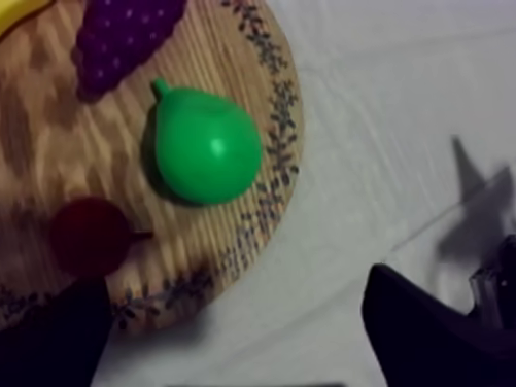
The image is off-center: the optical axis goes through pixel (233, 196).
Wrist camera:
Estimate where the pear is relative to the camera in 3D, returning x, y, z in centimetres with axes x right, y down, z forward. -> (-1.8, -2.9, 22.8)
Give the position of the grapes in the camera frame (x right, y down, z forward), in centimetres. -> (-7.0, -10.1, 23.4)
